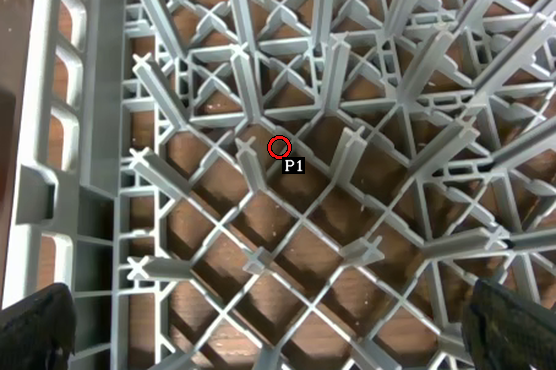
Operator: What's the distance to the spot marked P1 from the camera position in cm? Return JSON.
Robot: {"estimate_cm": 28.4}
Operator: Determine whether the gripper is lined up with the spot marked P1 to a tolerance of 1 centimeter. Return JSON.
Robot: {"estimate": false}
